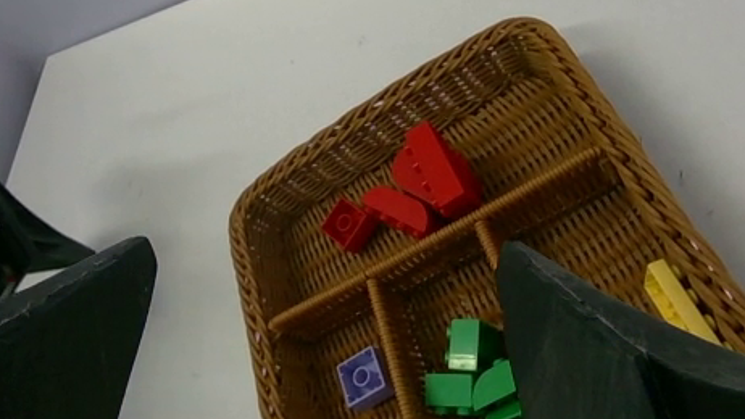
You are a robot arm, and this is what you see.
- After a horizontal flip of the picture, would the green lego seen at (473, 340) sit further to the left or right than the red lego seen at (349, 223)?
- Left
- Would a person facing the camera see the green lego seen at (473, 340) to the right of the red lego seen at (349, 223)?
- No
